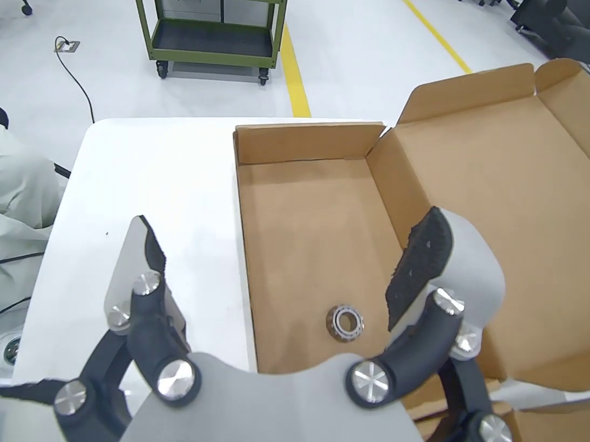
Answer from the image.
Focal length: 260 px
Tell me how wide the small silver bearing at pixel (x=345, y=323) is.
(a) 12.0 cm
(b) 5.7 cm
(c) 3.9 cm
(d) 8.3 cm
c
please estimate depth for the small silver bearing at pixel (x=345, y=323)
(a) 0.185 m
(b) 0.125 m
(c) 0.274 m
c
